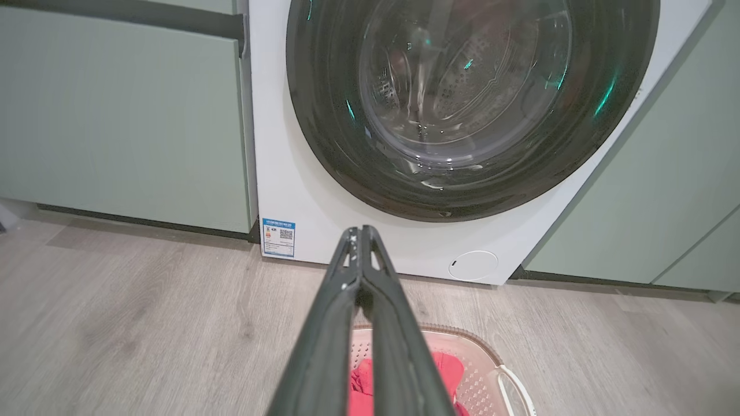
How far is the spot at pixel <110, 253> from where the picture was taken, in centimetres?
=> About 64.5 centimetres from the camera.
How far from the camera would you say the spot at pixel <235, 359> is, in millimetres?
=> That's 518 millimetres.
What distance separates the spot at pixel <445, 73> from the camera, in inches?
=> Around 16.9 inches.
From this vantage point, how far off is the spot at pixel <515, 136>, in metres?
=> Depth: 0.462 metres.
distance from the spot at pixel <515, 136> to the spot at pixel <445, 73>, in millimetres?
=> 156 millimetres
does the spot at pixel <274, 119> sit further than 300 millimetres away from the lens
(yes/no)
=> yes
